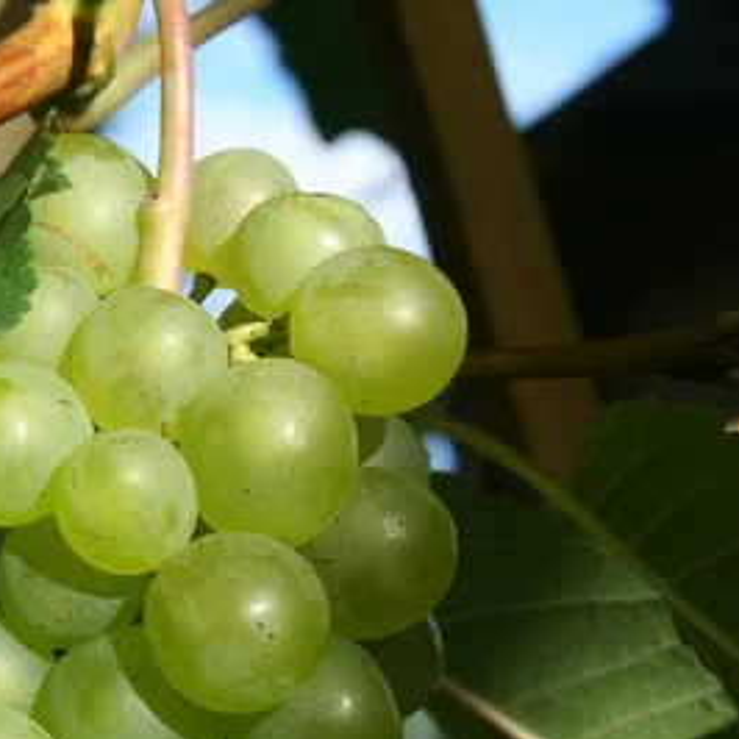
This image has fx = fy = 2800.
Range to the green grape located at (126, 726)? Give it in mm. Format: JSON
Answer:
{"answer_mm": 264}
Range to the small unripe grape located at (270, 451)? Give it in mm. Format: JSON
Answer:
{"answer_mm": 260}
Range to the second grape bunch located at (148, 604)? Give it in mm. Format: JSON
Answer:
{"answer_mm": 264}
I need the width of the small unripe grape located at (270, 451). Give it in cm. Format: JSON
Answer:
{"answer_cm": 1.7}
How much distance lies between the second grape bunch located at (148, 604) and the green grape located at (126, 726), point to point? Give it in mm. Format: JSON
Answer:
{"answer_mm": 12}
